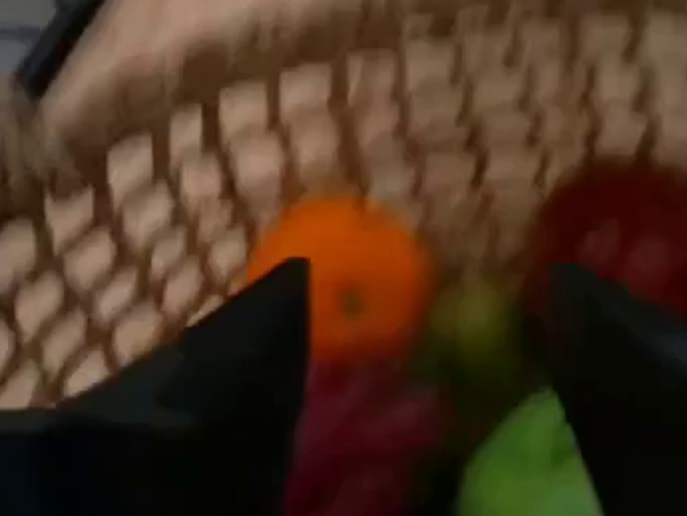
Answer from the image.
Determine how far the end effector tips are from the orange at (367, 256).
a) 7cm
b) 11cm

b

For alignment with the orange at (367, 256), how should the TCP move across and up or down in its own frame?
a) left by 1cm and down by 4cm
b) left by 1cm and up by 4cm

a

